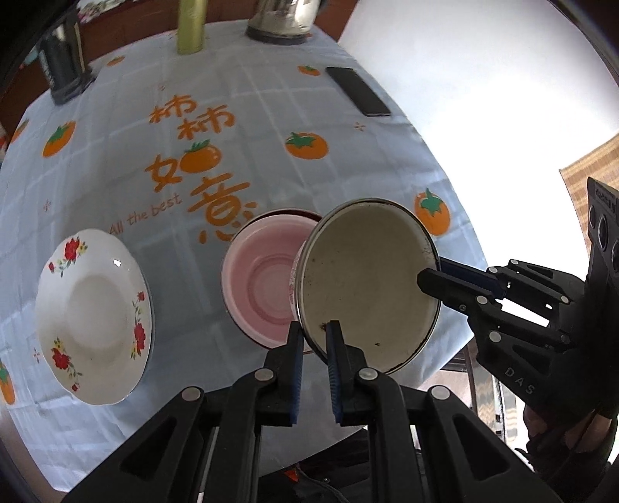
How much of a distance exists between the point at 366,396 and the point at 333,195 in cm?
26.6

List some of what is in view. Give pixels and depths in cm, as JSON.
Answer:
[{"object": "enamel bowl", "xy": [368, 286], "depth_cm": 16.3}, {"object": "table", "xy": [271, 116], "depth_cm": 30.5}, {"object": "pink bowl", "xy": [263, 286], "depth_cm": 23.5}]

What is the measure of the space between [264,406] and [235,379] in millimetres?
177

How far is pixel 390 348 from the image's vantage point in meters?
0.148

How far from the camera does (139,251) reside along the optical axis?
0.215 m

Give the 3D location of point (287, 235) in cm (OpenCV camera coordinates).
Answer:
(-2.3, -2.9, 22.1)

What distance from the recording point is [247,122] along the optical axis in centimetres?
29.1

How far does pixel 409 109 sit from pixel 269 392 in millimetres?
1839

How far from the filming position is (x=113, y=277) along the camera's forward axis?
7.26 inches

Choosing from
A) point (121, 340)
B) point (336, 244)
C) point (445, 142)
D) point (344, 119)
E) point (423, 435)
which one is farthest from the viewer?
point (445, 142)

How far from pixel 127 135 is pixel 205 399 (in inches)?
14.96

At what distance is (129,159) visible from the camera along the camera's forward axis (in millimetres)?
230

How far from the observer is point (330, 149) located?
1.047 ft

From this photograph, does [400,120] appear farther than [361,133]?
Yes

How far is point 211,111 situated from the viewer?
0.280 m

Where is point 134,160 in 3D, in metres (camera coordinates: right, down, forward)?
(-0.240, -0.144, 0.232)

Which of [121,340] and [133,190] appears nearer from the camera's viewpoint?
[121,340]

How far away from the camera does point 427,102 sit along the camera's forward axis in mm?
1163
